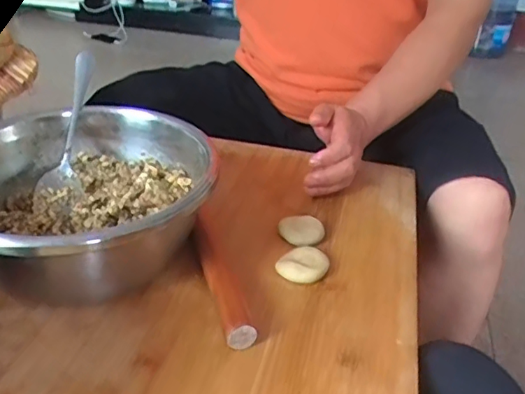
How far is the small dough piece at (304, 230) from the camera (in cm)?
55.6
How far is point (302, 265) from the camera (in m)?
0.498
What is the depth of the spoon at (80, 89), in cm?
57.7
